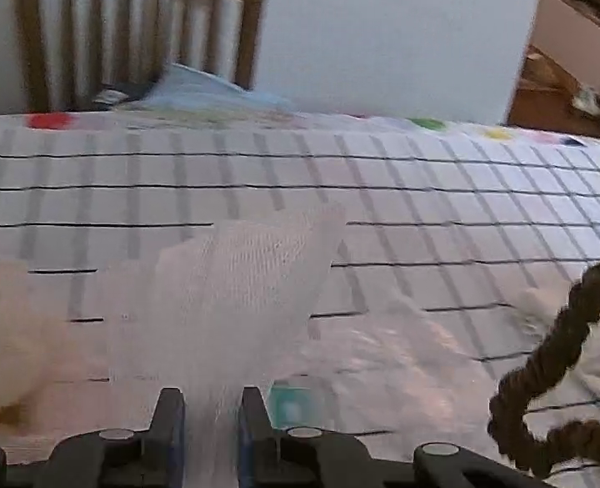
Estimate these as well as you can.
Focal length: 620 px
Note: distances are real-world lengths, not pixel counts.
The direct distance between point (37,323) and point (4,346) works out to 2 cm.
From the viewpoint of this photo, point (534,214) is 56 cm away.
Of point (4,346) and point (29,80), nearest the camera position is point (4,346).
Of the pair point (447,341) and point (37,323), the one farther out is point (447,341).
Between point (319,478) and point (357,413), the one that comes first in depth is point (319,478).
